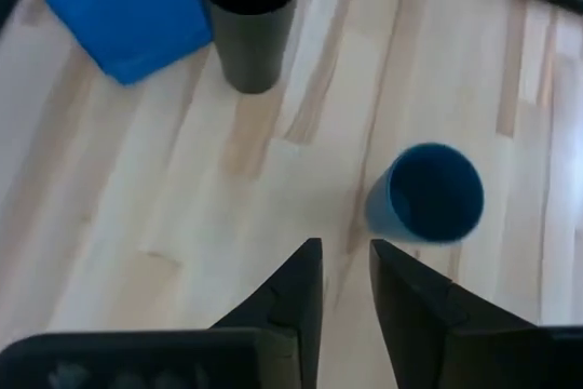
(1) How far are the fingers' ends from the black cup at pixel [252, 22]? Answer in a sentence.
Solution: The fingertips are 19.8 centimetres from the black cup at pixel [252, 22].
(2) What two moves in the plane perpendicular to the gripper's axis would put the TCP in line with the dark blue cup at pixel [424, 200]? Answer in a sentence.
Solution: The in-plane displacement from the gripper axis to the dark blue cup at pixel [424, 200] amounts to 9.0 centimetres to the right and 7.0 centimetres down.
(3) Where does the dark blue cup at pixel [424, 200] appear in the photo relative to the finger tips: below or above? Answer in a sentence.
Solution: In the photo, the dark blue cup at pixel [424, 200] is above the finger tips.
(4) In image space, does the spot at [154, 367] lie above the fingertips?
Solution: No.
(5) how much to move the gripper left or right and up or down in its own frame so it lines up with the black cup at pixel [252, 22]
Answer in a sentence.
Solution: The sideways and vertical offset from the gripper's axis to the black cup at pixel [252, 22] is 5.8 centimetres to the left and 8.1 centimetres up.
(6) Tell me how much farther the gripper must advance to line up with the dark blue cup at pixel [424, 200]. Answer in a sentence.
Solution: That'd be 22.3 centimetres.
